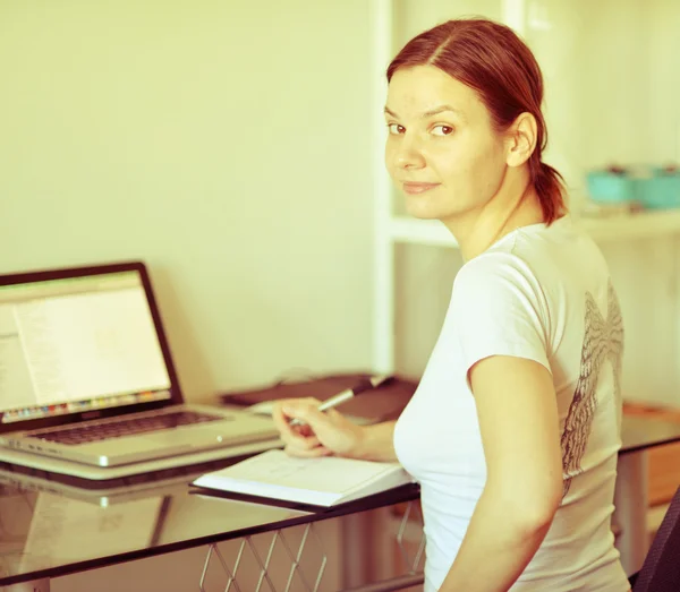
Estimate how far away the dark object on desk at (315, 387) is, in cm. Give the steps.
Endpoints: (224, 393), (404, 408)
Actual size: about 29.9 cm
Apparent size = sqrt((404 - 224)^2 + (408 - 393)^2) = 181 px
Focal length: about 1780 px
Depth = focal length * actual size / apparent size = 1780 * 29.9 / 181 = 294.0 cm
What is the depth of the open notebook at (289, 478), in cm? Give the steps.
Endpoints: (193, 484), (412, 479)
Actual size: about 29.6 cm
Apparent size = sqrt((412 - 193)^2 + (484 - 479)^2) = 219 px
Depth = focal length * actual size / apparent size = 1780 * 29.6 / 219 = 240.6 cm
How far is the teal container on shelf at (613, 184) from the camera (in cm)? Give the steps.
Endpoints: (585, 186), (634, 186)
Actual size: about 8.8 cm
Apparent size = 634 - 585 = 49 px
Depth = focal length * actual size / apparent size = 1780 * 8.8 / 49 = 319.7 cm
